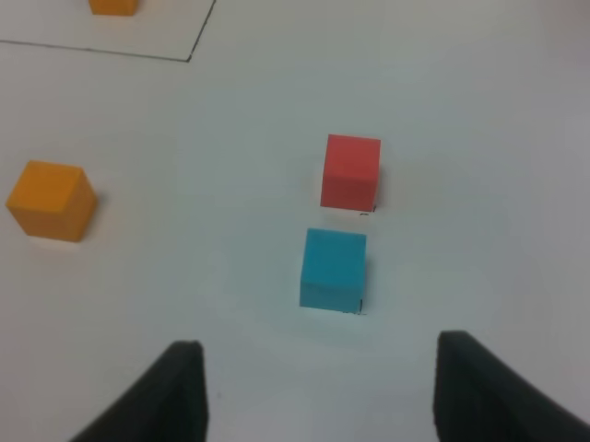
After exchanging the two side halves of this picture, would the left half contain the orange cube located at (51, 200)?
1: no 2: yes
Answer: 1
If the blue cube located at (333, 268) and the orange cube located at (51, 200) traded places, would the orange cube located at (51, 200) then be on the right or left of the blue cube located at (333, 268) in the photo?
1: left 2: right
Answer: 2
